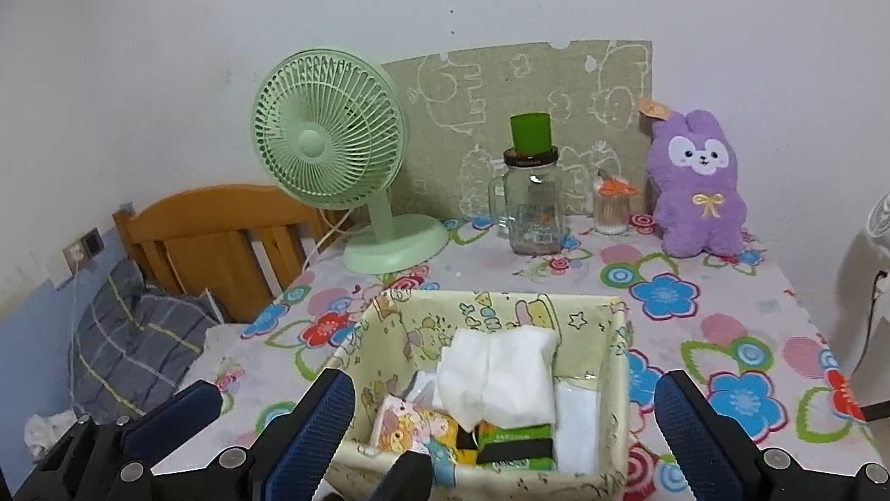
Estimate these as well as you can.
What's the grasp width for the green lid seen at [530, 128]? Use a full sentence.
The true width of the green lid seen at [530, 128] is 4.9 cm.
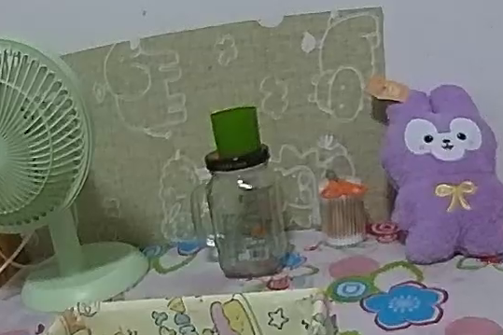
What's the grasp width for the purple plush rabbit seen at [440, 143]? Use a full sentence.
The true width of the purple plush rabbit seen at [440, 143] is 11.6 cm.
